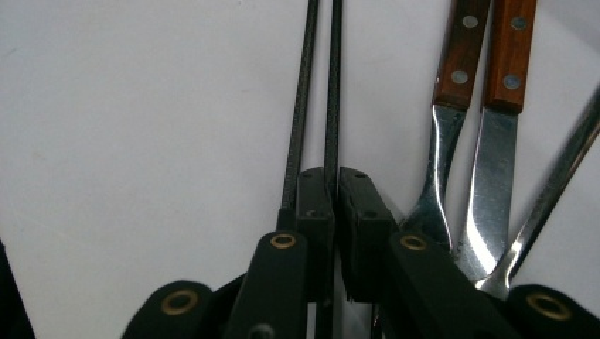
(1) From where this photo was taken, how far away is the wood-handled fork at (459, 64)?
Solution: It's 11.6 cm away.
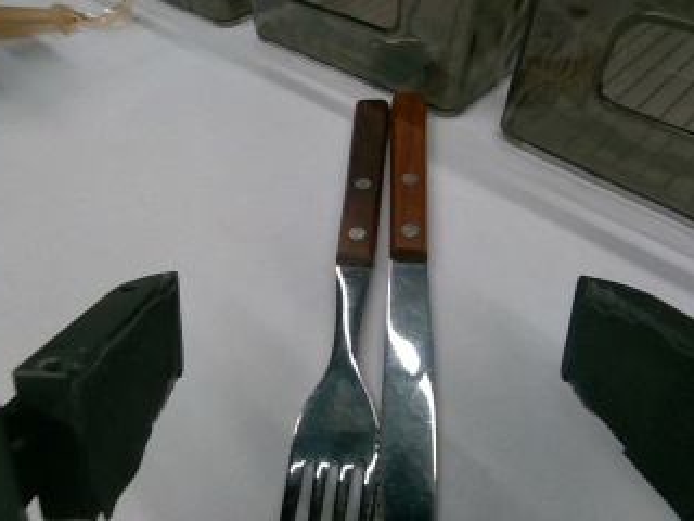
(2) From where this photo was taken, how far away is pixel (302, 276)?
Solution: It's 16.7 cm away.
